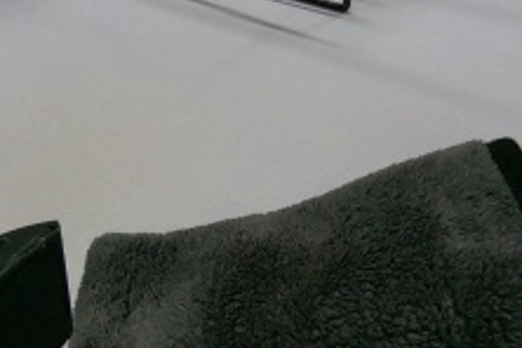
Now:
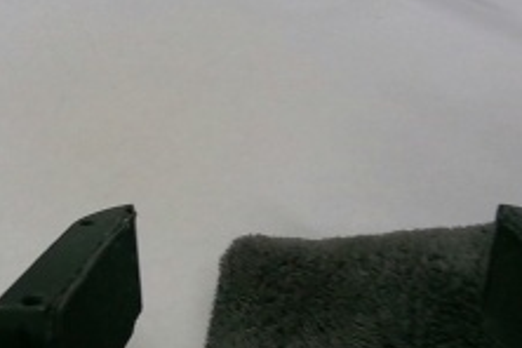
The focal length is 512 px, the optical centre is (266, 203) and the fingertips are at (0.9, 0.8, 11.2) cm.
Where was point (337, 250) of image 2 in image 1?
[174, 238]
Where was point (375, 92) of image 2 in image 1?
[244, 125]
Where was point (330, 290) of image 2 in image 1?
[165, 268]
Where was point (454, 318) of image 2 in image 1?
[248, 275]
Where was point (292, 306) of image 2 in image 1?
[136, 283]
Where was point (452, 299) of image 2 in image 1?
[247, 261]
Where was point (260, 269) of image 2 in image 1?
[110, 256]
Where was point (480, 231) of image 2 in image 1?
[282, 211]
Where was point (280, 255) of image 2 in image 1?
[127, 244]
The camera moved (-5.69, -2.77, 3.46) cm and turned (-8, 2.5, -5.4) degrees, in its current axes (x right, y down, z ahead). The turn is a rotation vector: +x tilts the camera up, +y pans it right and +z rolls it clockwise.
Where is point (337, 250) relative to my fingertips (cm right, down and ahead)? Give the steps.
In image 1: (174, 238)
Lens distortion: small
With the camera's turn undone = (174, 238) rotated by (8, -2.5, 5.4) degrees = (151, 156)
Shift in x = 151 - 337 = -186 px
Pixels from centre = 151 - 266 = -115 px
Depth = (focal length * move right - pixels from centre * move ahead) / shift = (512 * (-5.69) - (-115) * 3.46) / (-186) = (-2913.28 - (-397.9)) / (-186) = -2515.38 / (-186) = 13.5 cm
Right of the camera = (x - centre x) * depth / focal length = (337 - 266) * 13.5 / 512 = 1.9 cm
Down from the camera = (y - centre y) * depth / focal length = (250 - 203) * 13.5 / 512 = 1.2 cm
Offset = (right, down, depth) - fingertips = (1.9, 1.2, 13.5) - (0.9, 0.8, 11.2) = (1.0, 0.4, 2.3) cm
If I closed now, would that point be between the fingertips? no
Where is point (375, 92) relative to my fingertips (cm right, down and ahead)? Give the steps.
In image 1: (244, 125)
Lens distortion: small
With the camera's turn undone = (244, 125) rotated by (8, -2.5, 5.4) degrees = (232, 47)
Shift in x = 232 - 375 = -143 px
Pixels from centre = 232 - 266 = -34 px
Depth = (focal length * move right - pixels from centre * move ahead) / shift = (512 * (-5.69) - (-34) * 3.46) / (-143) = (-2913.28 - (-117.64)) / (-143) = -2795.64 / (-143) = 19.5 cm
Right of the camera = (x - centre x) * depth / focal length = (375 - 266) * 19.5 / 512 = 4.2 cm
Down from the camera = (y - centre y) * depth / focal length = (92 - 203) * 19.5 / 512 = -4.2 cm
Offset = (right, down, depth) - fingertips = (4.2, -4.2, 19.5) - (0.9, 0.8, 11.2) = (3.3, -5.0, 8.3) cm
If I closed now, would that point be between the fingertips? no
